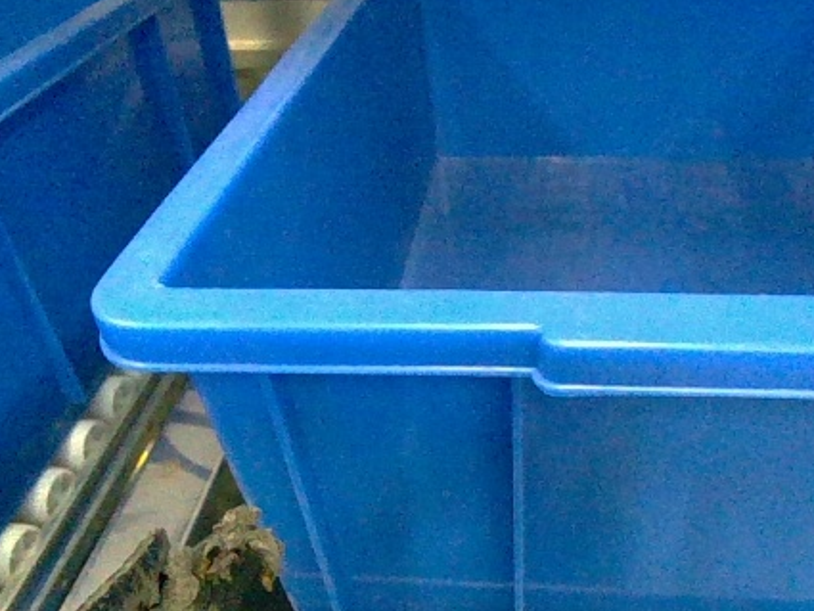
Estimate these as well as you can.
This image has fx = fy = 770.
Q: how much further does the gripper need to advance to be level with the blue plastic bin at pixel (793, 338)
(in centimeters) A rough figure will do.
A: 8 cm
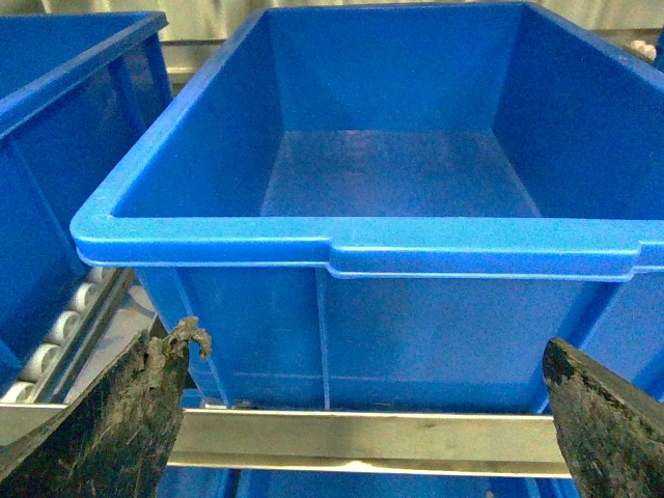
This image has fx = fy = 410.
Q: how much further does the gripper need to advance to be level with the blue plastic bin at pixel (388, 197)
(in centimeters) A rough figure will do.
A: 40 cm
